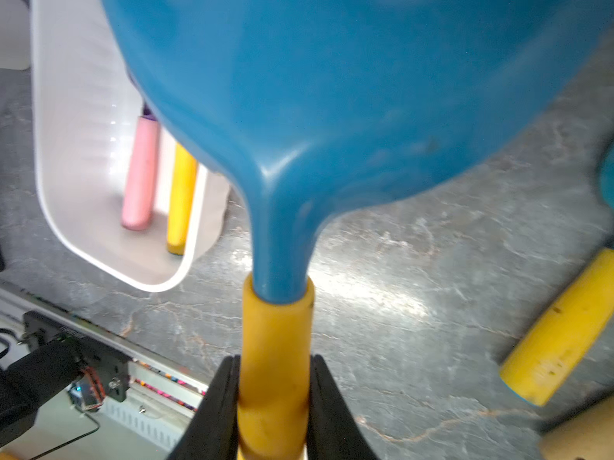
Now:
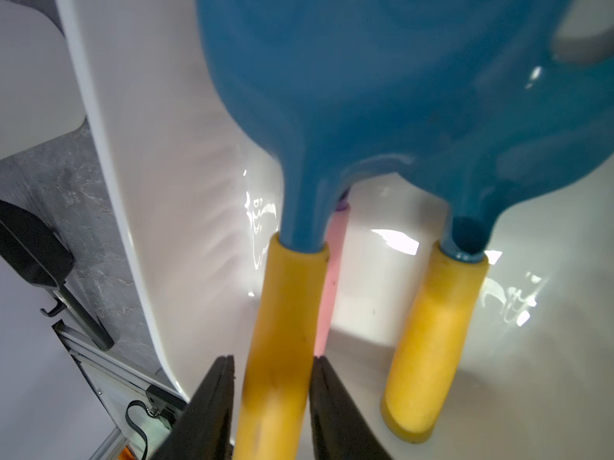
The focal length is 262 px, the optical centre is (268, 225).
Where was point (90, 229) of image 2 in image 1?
[13, 146]
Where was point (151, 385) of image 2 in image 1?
[29, 311]
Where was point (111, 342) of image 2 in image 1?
[2, 265]
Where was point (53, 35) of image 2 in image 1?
[24, 13]
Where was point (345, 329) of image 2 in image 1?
[158, 204]
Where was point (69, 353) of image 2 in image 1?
out of view
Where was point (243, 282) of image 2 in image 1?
[105, 170]
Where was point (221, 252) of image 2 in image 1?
[88, 134]
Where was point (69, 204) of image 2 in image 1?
[2, 126]
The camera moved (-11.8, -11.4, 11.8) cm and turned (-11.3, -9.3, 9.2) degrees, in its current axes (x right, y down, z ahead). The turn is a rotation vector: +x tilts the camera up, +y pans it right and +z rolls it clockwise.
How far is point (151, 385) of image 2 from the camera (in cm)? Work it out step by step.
In image 1: (29, 311)
Lens distortion: small, but non-square pixels can throw off triangulation
Depth by eye ≈ 34.9 cm
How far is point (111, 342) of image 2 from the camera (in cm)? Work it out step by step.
In image 1: (2, 265)
Lens distortion: small, but non-square pixels can throw off triangulation
Depth by eye ≈ 34.4 cm
